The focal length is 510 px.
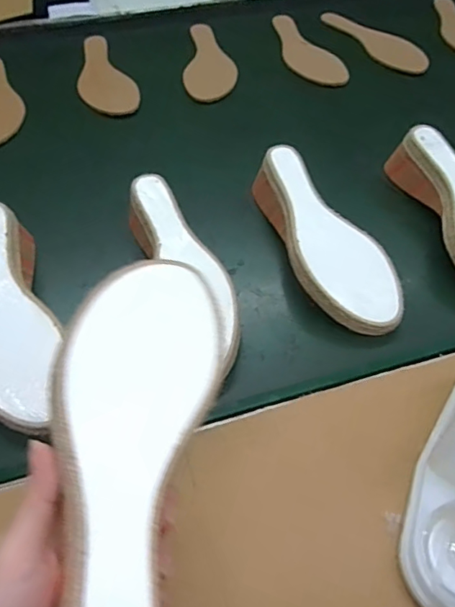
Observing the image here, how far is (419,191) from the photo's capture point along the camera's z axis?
600 mm

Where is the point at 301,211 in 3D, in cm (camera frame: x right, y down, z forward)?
(7.7, -9.6, 52.9)

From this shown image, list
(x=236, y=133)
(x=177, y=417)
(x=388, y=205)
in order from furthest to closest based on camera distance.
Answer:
1. (x=236, y=133)
2. (x=388, y=205)
3. (x=177, y=417)

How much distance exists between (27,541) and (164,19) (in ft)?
2.927

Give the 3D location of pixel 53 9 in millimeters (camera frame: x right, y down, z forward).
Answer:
(-302, -513, 894)

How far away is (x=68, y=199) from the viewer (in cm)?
61.9

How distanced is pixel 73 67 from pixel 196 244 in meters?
0.475

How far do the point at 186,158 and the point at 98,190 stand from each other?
0.403 feet

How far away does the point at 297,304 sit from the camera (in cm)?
53.3

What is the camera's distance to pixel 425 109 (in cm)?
74.7

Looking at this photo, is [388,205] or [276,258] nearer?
[276,258]

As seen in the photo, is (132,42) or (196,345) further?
(132,42)

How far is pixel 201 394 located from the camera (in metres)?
0.279

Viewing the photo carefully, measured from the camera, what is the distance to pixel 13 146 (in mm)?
685

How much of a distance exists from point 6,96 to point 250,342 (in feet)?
1.796

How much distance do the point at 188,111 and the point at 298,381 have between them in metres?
0.456

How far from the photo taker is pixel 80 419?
0.825 feet

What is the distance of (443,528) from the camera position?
0.349 m

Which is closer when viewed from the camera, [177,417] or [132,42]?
[177,417]

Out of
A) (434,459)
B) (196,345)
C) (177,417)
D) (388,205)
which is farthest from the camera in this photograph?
(388,205)

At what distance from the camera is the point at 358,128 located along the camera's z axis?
2.398 feet

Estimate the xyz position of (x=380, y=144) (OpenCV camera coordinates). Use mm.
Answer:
(214, -222, 708)

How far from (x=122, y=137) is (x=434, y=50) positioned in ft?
1.833
